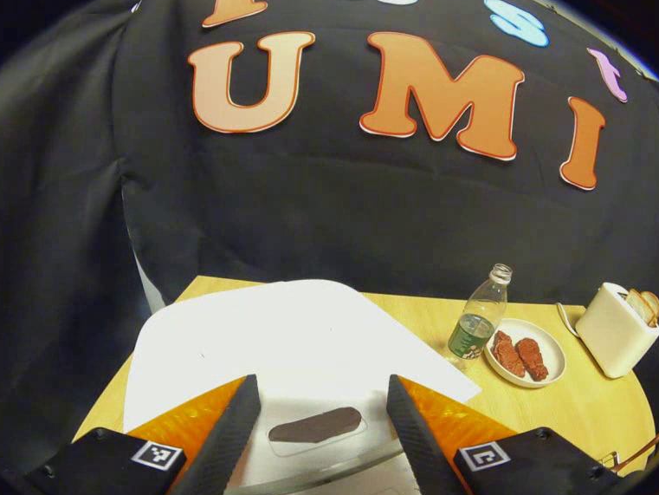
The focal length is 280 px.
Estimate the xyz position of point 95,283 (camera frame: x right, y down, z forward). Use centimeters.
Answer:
(-68.9, 9.9, 59.5)

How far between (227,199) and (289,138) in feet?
0.796

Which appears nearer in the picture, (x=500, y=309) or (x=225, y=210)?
(x=500, y=309)

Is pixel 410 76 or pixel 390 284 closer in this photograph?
pixel 410 76

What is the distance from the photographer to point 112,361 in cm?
63.5

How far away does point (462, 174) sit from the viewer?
559 mm

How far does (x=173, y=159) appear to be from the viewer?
2.130 feet

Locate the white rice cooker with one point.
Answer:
(288, 348)

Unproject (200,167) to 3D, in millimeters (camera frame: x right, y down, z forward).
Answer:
(-337, -248, 653)

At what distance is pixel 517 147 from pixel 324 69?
0.475 meters

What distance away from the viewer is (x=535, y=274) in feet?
2.097

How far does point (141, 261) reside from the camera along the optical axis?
792mm

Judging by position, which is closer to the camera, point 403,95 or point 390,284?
point 403,95

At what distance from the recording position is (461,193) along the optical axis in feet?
1.902

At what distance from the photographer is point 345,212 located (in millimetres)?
643

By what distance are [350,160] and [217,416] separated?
1.909 feet

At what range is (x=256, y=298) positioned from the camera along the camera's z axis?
297 mm

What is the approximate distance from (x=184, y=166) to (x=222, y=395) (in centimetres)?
73.0
